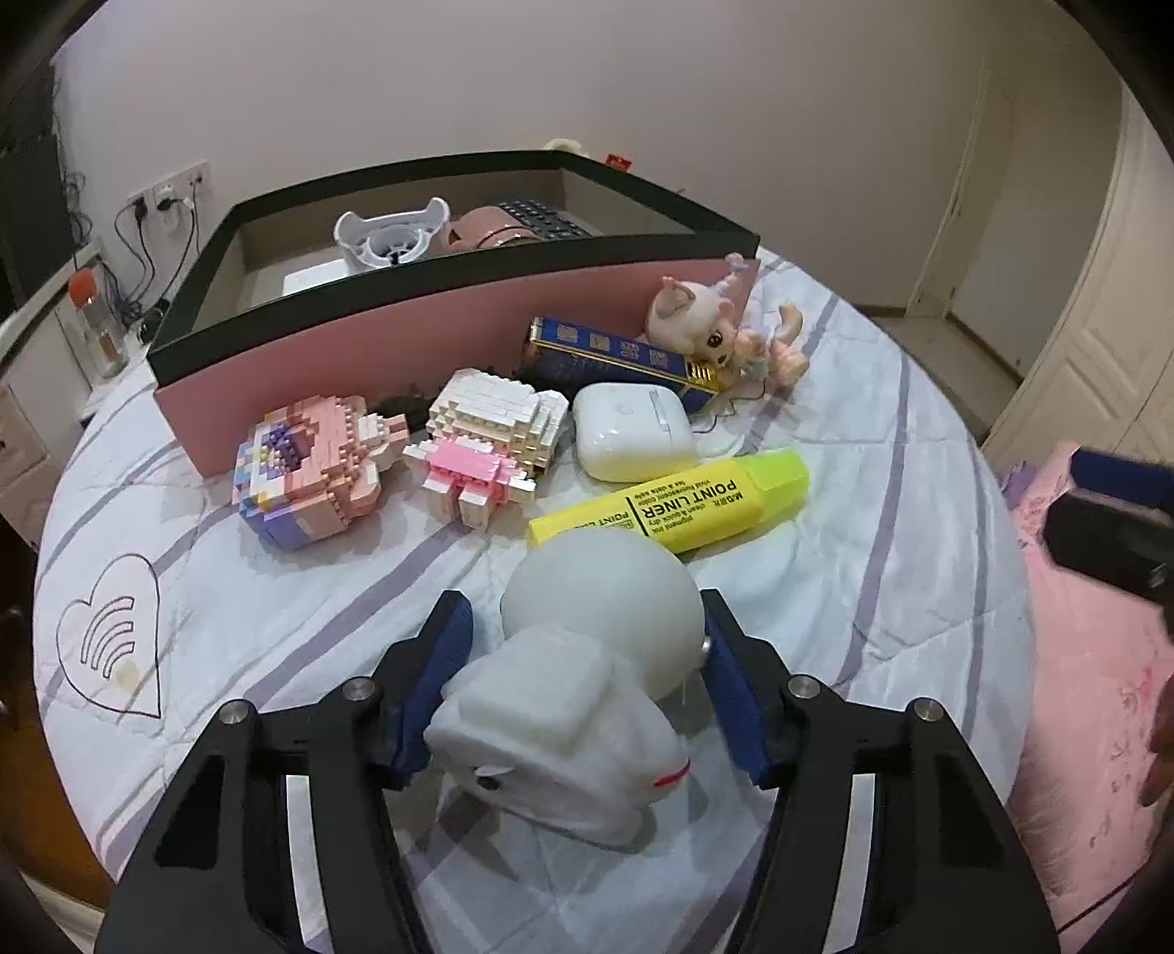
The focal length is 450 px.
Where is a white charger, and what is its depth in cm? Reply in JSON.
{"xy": [633, 432], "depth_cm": 14.8}
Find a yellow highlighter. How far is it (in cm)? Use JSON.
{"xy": [703, 505], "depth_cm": 13.6}
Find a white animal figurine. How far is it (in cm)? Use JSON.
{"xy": [552, 726], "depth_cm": 6.2}
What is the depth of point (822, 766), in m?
0.053
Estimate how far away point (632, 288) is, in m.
0.184
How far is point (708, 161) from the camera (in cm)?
113.3
